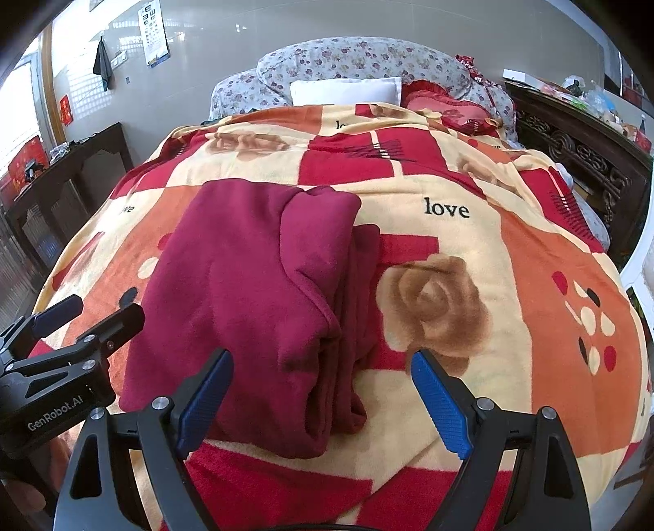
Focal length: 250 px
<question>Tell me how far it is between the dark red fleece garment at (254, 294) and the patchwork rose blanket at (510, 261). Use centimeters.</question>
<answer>~26.8 cm</answer>
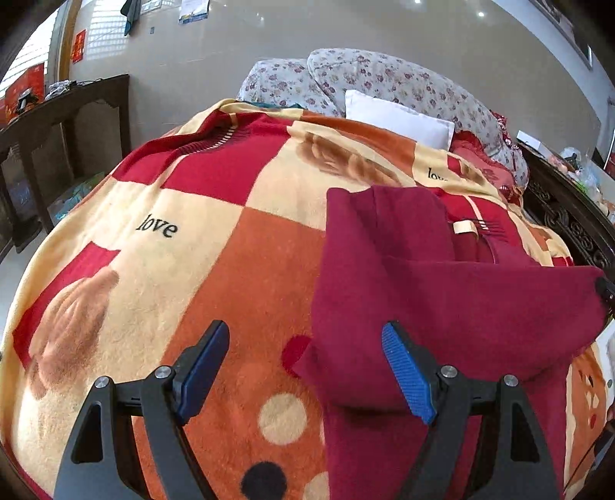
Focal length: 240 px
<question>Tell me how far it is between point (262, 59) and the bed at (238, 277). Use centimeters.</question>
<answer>~118.3 cm</answer>
